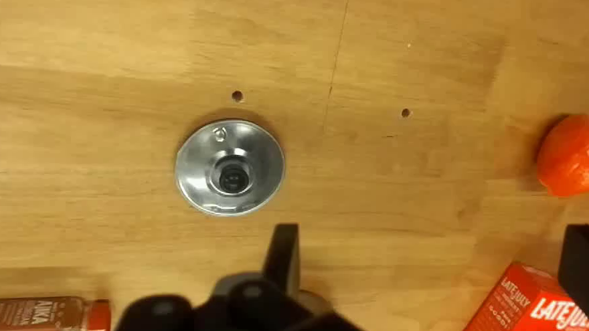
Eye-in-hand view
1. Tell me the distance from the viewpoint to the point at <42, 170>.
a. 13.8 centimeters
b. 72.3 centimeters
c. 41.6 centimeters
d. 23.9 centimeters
c
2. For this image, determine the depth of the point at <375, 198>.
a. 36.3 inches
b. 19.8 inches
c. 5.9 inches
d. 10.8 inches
b
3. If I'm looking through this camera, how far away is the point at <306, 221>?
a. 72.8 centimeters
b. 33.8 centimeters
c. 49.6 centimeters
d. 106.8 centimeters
c
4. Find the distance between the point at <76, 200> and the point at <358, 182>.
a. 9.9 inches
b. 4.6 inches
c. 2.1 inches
a
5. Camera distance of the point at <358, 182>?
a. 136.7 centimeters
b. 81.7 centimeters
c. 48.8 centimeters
c
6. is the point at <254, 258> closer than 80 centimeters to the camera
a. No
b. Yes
b
